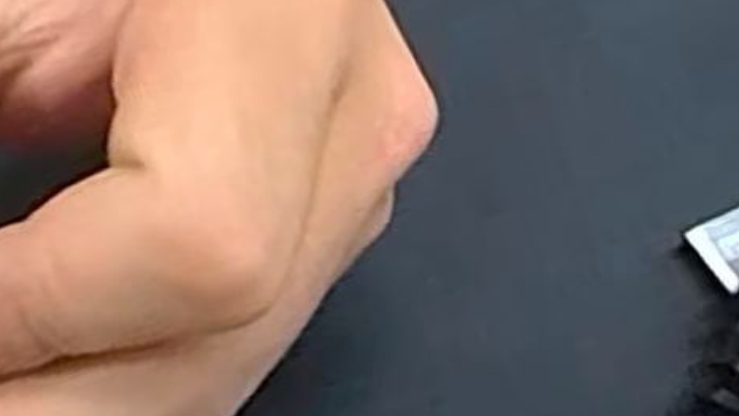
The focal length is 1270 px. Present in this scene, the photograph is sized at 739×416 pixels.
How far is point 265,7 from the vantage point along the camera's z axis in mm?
143

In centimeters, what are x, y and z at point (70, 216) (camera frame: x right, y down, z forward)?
(-3.1, 0.1, 12.9)

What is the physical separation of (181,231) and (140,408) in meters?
0.028

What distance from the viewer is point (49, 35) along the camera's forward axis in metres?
0.162

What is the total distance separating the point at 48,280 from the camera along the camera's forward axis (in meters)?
0.129

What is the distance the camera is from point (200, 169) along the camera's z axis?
4.99 inches

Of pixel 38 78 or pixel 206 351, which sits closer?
pixel 206 351

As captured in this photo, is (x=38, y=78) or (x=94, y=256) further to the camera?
(x=38, y=78)

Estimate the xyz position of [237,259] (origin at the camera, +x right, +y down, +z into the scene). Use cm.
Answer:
(-1.3, 0.5, 12.5)

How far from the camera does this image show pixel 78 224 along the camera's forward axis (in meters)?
0.128

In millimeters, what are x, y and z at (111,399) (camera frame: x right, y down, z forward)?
(-29, 22, 142)

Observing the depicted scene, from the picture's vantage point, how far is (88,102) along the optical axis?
6.48 inches

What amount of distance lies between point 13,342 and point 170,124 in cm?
2.9

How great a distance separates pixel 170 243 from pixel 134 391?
2.5cm

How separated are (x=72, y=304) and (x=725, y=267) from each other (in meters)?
0.133

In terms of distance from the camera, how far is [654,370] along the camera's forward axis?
22.5cm

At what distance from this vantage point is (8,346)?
0.133 meters

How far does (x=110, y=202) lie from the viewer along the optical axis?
5.02 inches
